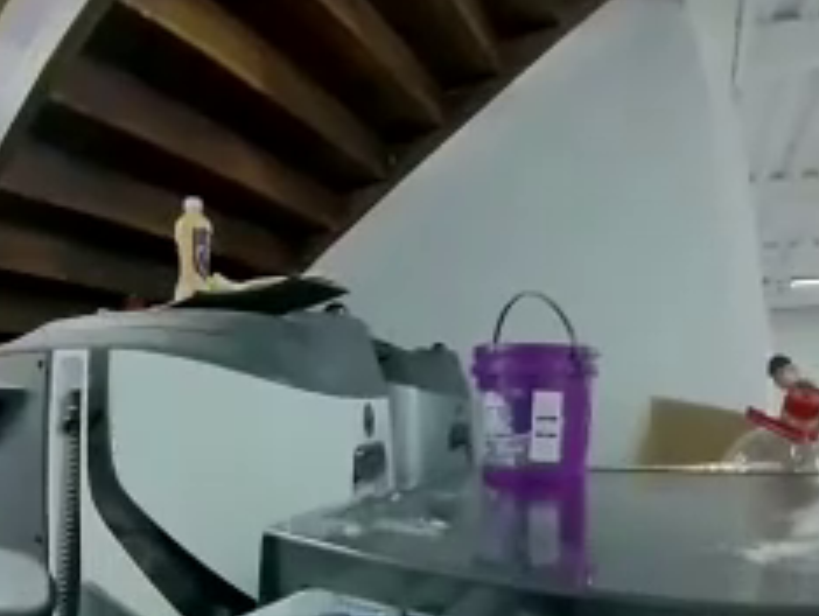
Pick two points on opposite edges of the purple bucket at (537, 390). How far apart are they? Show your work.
Real span: about 13.5 cm
Edges: (481, 395), (589, 395)
Span in pixels = 589 - 481 = 108 px
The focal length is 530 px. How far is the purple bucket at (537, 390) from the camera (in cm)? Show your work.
Distance from the camera = focal length * real span / span in pixels = 530 * 13.5 / 108 = 66.2 cm
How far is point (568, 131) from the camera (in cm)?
168.7
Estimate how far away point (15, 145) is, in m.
1.084
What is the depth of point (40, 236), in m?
1.457
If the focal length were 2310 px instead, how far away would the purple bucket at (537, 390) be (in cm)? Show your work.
Distance from the camera = focal length * real span / span in pixels = 2310 * 13.5 / 108 = 288.8 cm
